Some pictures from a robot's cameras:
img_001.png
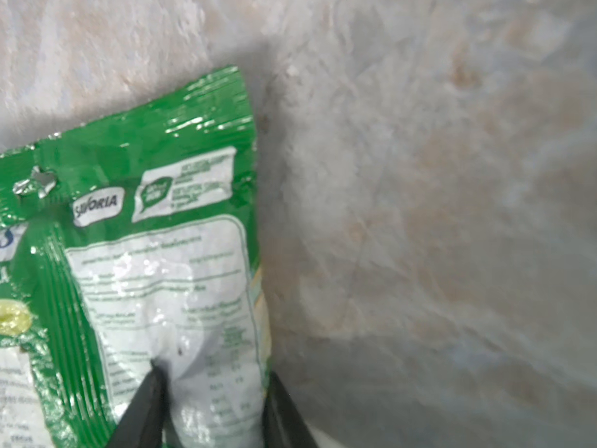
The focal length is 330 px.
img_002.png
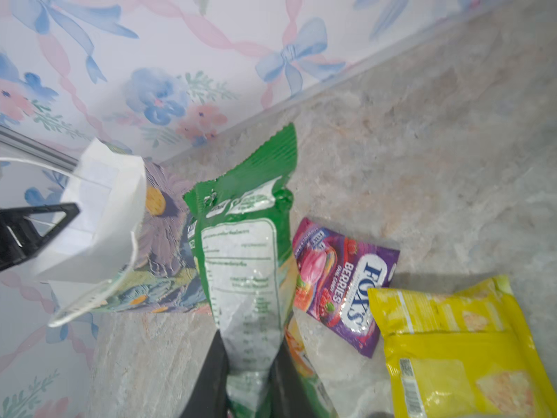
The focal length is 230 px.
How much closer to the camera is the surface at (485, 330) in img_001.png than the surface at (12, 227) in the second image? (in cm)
16.7 cm

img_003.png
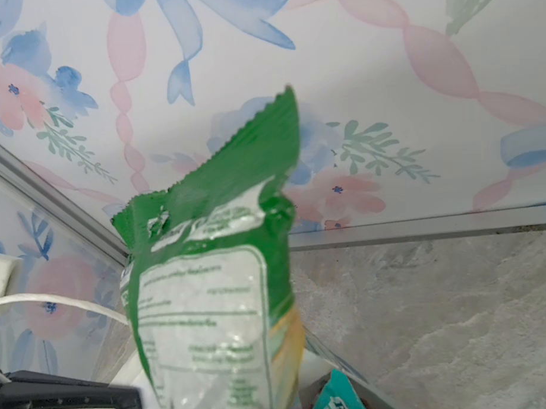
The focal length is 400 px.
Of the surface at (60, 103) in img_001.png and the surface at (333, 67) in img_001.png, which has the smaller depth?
the surface at (333, 67) in img_001.png

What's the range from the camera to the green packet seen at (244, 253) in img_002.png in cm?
7.1 cm

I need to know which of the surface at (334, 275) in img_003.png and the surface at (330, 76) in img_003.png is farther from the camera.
the surface at (334, 275) in img_003.png

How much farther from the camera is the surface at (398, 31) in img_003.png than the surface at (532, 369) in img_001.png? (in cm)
27.5 cm

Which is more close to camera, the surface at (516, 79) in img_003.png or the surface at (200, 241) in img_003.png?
the surface at (200, 241) in img_003.png

